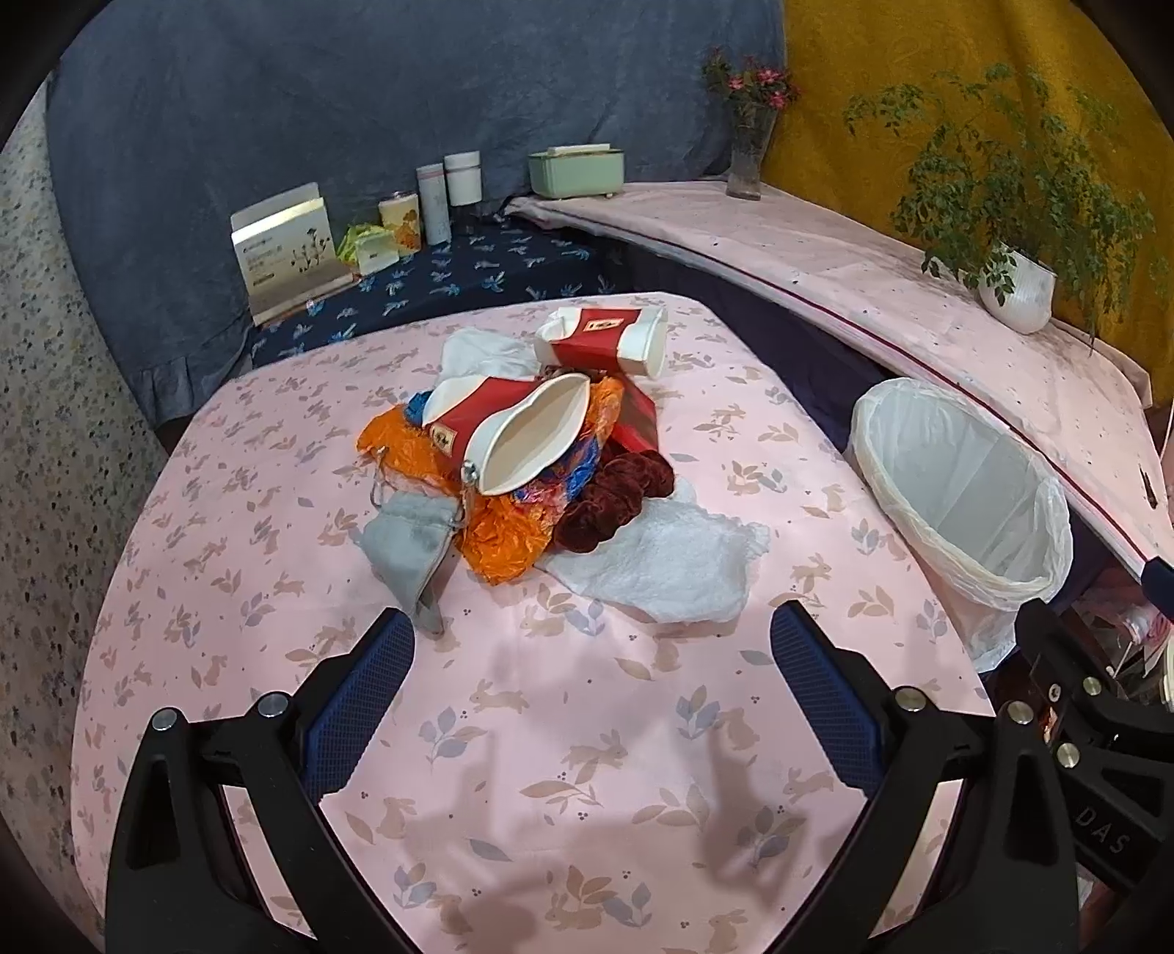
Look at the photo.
**how wide is the crushed red-and-white paper cup at (x=514, y=434), more than 0.042 meters?**
yes

**what depth is the dark red scrunchie at (x=613, y=496) at
In m, please. Just the number.**
0.236

**Which sits further from the lens, the table at (x=558, y=793) or the grey cloth pouch at (x=408, y=547)?**
grey cloth pouch

